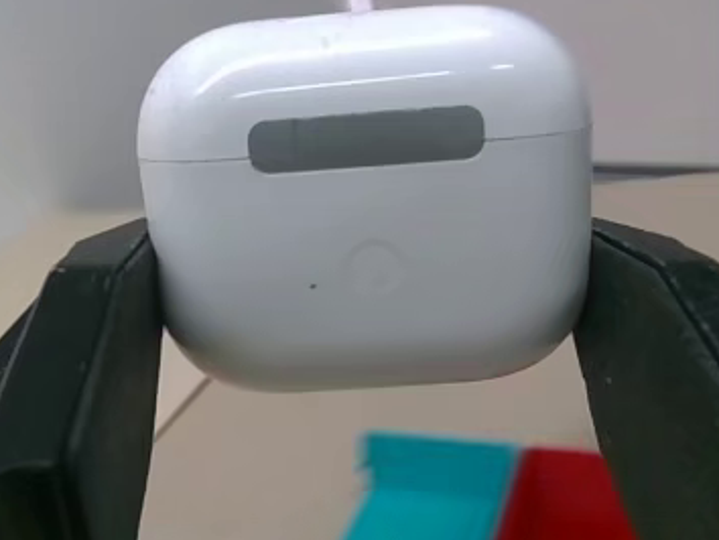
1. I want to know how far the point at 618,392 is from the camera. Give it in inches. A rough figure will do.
~3 inches
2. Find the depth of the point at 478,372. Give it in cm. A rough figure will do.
~10 centimetres
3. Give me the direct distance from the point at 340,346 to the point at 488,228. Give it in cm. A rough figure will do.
~2 centimetres
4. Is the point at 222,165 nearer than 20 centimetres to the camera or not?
yes
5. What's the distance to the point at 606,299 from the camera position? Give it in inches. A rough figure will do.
~4 inches
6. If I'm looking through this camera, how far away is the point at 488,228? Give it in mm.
~87 millimetres
